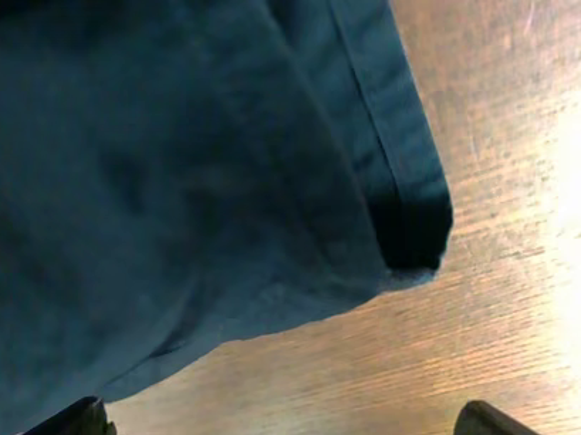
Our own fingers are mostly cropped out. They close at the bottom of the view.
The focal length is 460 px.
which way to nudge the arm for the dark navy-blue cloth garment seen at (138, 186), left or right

My answer: left.

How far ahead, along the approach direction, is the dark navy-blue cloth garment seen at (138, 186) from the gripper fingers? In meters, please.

It's 0.065 meters.

